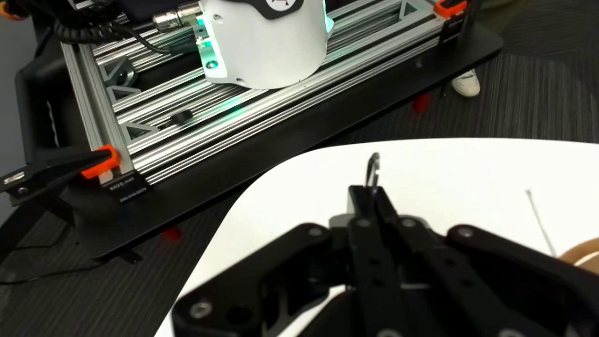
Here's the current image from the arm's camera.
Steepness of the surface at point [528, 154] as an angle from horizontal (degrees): 0
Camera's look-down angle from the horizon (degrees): 57
